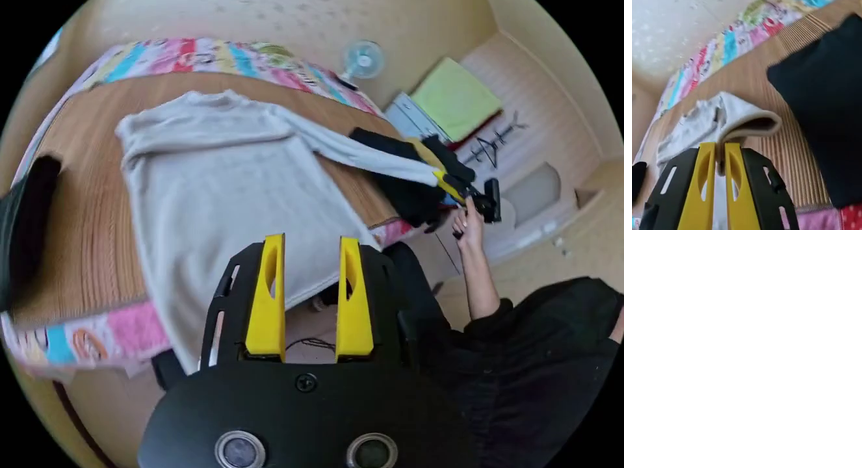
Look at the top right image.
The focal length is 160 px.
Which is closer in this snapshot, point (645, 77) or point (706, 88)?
point (706, 88)

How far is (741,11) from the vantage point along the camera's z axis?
133.5cm

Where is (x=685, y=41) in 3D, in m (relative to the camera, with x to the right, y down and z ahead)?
(-0.595, -0.783, 1.513)

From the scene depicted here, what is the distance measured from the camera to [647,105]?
175.0 centimetres

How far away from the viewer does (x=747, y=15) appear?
1165mm

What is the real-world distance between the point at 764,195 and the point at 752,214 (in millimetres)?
13

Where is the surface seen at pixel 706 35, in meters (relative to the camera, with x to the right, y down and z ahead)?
(-0.365, -0.807, 1.489)

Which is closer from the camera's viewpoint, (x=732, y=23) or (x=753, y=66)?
(x=753, y=66)

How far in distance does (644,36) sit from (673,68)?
485 millimetres

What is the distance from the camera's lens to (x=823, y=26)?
58.3cm

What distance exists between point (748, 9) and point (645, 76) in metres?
1.432

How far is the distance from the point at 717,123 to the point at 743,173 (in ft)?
1.573

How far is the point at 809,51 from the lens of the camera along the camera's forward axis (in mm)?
323

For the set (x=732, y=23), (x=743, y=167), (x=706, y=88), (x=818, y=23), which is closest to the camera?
(x=743, y=167)

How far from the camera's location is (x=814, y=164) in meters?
0.321

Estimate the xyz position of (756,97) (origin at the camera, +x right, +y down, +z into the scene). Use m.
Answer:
(0.034, -0.064, 0.575)

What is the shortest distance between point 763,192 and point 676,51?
183.4 centimetres

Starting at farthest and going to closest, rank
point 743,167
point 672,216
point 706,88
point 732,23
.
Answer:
point 732,23 → point 706,88 → point 743,167 → point 672,216

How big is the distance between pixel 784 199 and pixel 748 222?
23mm

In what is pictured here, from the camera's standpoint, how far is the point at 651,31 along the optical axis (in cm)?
138.5

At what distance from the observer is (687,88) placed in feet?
3.758

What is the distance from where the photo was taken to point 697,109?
73.1cm

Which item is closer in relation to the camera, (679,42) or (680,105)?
(680,105)
